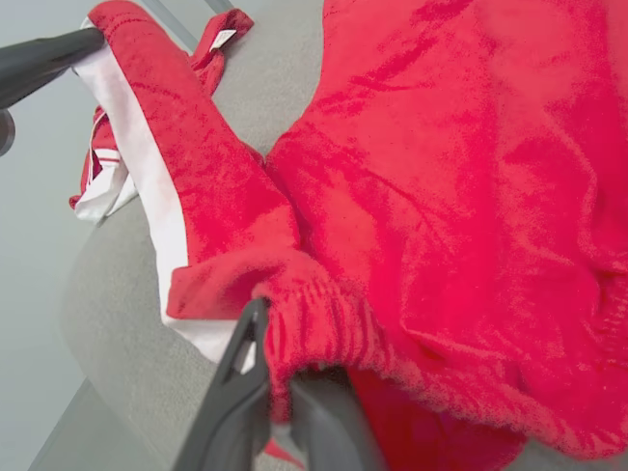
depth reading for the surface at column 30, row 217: 862 millimetres.
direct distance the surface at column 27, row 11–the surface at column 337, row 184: 983 millimetres.
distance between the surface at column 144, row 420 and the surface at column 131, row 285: 123 millimetres.
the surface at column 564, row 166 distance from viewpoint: 163 millimetres.
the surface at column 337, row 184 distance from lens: 229 millimetres.
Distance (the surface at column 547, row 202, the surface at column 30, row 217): 934 millimetres.
